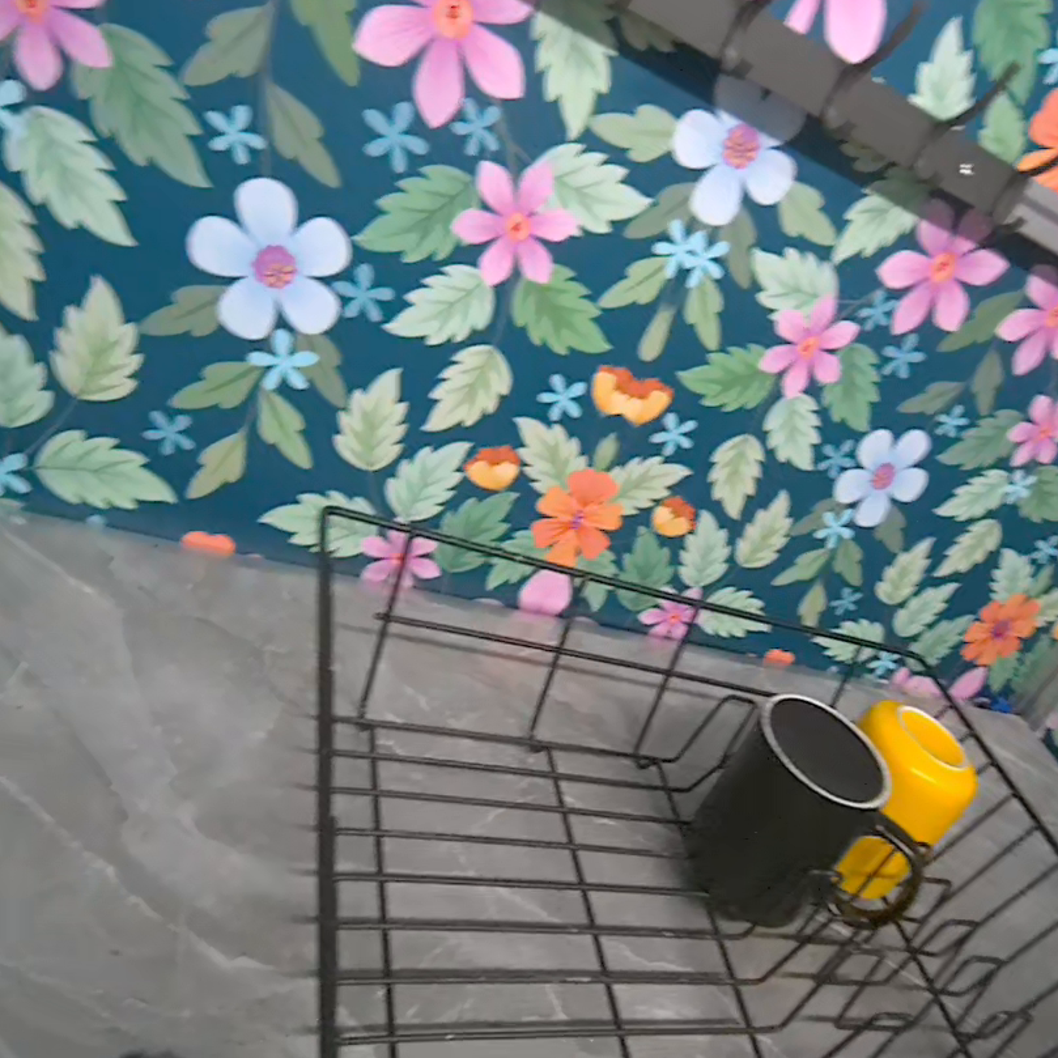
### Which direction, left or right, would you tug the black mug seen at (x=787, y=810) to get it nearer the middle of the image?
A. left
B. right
A.

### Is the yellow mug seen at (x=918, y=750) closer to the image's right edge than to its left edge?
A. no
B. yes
B.

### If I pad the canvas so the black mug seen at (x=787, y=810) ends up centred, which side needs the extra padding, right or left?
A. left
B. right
B.

